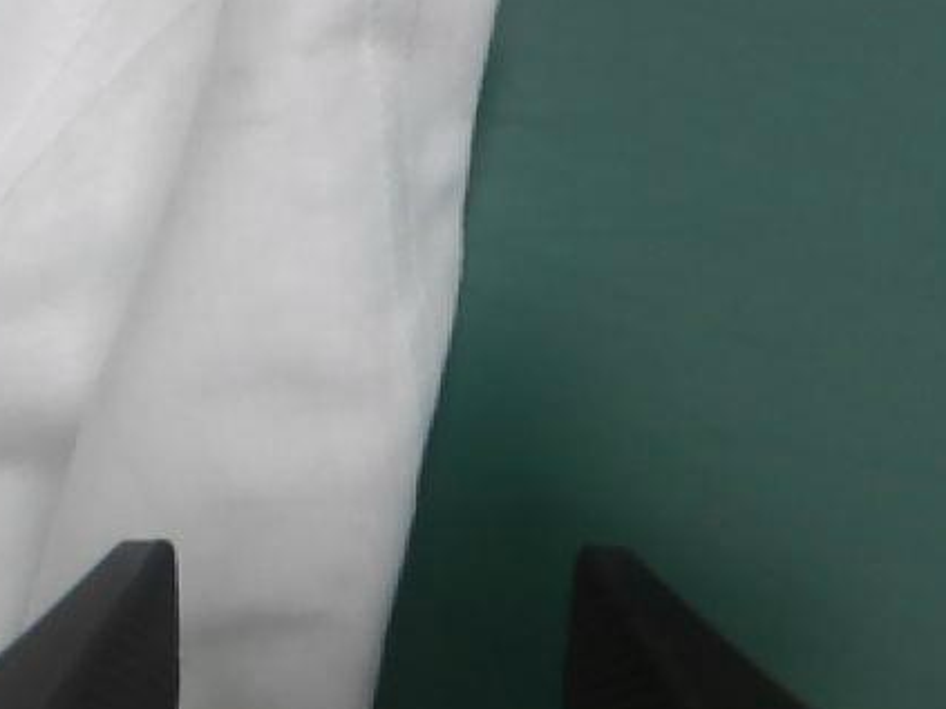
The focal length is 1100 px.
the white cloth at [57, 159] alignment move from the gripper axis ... left by 4.7 cm, then up by 3.9 cm
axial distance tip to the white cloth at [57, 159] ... 6.2 cm
